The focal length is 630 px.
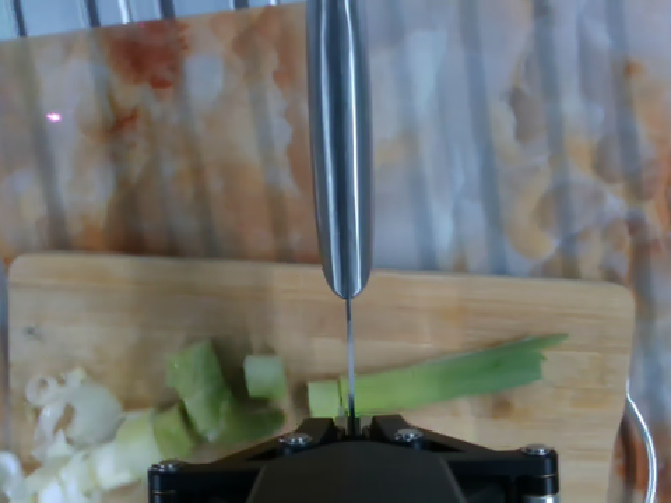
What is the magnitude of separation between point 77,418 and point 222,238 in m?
0.122

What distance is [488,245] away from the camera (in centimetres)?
35.4

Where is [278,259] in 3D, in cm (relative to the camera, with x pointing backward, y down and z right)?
(-35.6, 0.4, -3.2)

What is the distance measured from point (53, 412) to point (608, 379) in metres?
0.301

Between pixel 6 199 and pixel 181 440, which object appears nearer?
pixel 181 440

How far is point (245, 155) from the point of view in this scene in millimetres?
351

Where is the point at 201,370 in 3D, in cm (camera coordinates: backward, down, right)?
(-33.2, 6.2, -7.0)

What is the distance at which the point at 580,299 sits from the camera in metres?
0.342

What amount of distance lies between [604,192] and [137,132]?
26.0 centimetres

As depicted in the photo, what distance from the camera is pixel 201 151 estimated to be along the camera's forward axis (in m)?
0.351

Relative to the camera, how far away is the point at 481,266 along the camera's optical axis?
0.355 m

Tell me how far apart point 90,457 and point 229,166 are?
0.169 meters

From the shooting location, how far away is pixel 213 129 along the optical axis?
350mm

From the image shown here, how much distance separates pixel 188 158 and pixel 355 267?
0.207 meters

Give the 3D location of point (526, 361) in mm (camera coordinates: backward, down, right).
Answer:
(-342, 60, 105)

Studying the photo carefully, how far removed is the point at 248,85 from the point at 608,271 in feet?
0.745

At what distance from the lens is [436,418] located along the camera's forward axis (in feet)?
1.136

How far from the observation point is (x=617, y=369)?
344 mm

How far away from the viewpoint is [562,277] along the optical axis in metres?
0.355
